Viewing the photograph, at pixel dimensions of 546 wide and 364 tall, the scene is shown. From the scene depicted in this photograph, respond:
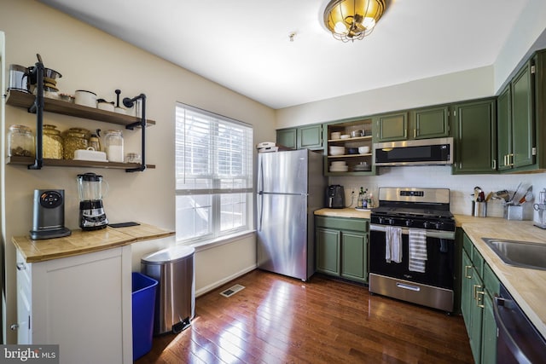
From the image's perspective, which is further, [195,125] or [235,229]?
[235,229]

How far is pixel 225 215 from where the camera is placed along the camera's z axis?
3127mm

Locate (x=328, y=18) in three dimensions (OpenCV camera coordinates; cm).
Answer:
(40, -119, 170)

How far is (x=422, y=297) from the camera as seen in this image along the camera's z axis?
2.46 meters

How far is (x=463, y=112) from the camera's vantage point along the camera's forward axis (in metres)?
2.63

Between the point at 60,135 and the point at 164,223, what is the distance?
1.09 metres

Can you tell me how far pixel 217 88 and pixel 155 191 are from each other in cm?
150

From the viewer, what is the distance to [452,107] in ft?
8.84

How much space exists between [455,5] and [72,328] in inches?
123

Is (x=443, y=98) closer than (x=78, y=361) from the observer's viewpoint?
No

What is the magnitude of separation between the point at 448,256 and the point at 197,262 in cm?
264

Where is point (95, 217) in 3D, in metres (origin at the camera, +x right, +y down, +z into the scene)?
(-1.30, 0.26, 1.71)

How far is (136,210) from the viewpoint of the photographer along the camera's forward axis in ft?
6.93

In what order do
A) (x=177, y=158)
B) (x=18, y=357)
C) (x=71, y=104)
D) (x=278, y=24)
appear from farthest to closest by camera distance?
1. (x=177, y=158)
2. (x=278, y=24)
3. (x=71, y=104)
4. (x=18, y=357)

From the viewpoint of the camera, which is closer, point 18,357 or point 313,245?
point 18,357

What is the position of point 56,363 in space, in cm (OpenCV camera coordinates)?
(-112, 94, 121)

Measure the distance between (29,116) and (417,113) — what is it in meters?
3.68

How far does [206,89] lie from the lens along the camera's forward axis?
2.79 meters

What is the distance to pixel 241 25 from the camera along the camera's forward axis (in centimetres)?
185

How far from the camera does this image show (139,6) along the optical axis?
1.65 m

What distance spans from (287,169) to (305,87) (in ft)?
3.64

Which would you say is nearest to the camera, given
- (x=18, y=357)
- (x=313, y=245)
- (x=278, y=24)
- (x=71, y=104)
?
(x=18, y=357)

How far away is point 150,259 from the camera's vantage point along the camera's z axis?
2002mm
